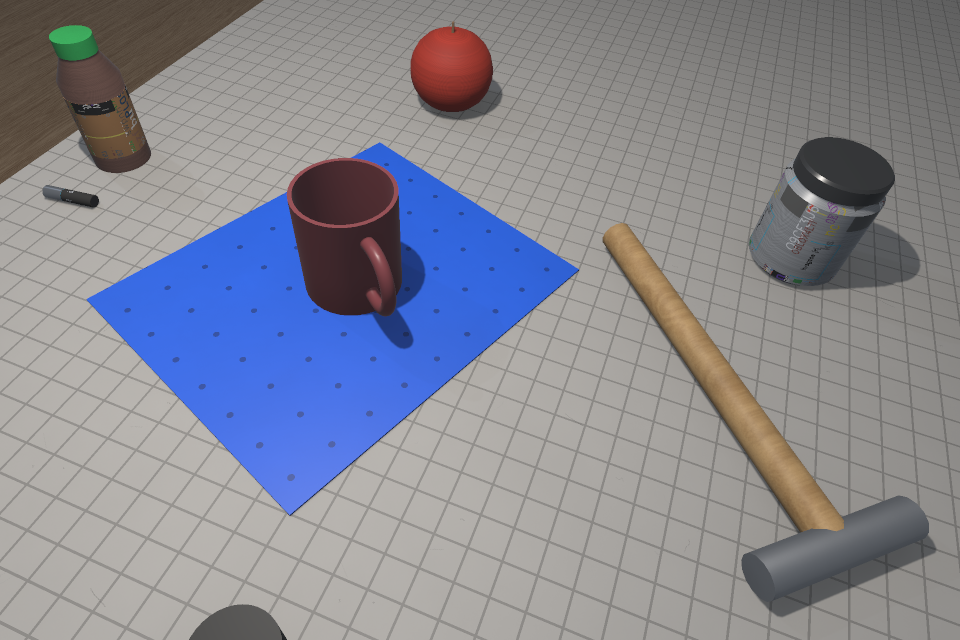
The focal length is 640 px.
[request] Looking at this photo, would you say the jar at x=820, y=210 is nearer to the camera than point x=486, y=476? True or false?
[reply] false
[request] Please estimate how far the battery at x=70, y=196 lies from the bottle at x=98, y=101. Measure in inches.
[reply] ~3.2 inches
[request] Compare the depth of the bottle at x=98, y=101 and the hammer at x=769, y=453; which is closer to the camera?
[reply] the hammer
